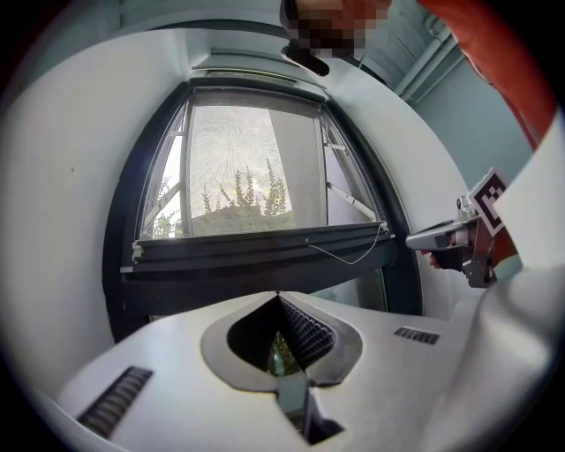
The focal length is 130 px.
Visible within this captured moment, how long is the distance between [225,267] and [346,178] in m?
0.60

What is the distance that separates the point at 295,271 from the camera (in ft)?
0.81

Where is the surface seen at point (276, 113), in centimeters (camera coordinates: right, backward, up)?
(-2.5, -58.0, 59.2)

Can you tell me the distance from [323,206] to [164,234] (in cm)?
68.8

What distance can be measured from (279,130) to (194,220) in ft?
1.95

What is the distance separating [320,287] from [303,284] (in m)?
0.04

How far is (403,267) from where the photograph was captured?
342 millimetres

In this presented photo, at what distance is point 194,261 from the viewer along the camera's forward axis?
7.79 inches

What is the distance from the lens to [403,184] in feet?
1.16

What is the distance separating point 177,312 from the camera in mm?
170

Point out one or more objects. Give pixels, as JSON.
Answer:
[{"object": "window", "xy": [118, 265]}]

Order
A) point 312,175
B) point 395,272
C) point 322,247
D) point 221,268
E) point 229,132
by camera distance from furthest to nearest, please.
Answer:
point 312,175 → point 229,132 → point 395,272 → point 322,247 → point 221,268

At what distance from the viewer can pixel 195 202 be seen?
50.6 cm

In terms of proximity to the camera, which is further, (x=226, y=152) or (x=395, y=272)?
(x=226, y=152)

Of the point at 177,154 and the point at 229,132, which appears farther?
the point at 229,132

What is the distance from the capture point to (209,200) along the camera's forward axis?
1.730 ft

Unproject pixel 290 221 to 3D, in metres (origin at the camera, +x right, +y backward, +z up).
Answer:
(0.043, -0.663, 0.024)

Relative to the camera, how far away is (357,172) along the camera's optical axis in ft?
1.53
